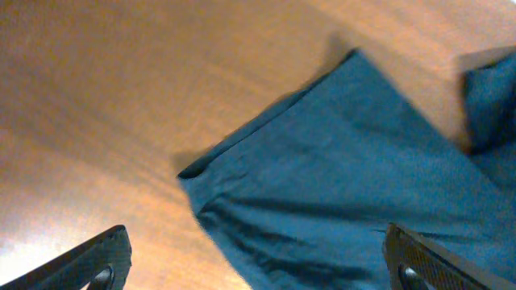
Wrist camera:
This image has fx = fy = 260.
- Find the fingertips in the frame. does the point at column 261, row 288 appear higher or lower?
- The point at column 261, row 288 is lower in the frame.
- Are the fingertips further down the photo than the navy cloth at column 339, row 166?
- Yes.
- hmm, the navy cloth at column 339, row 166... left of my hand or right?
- Right, no doubt.
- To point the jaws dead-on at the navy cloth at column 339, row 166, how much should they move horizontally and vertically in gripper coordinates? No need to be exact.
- Move the gripper 10 centimetres to the right and 9 centimetres down.
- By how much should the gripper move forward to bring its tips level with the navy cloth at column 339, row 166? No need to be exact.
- Still 20 centimetres.
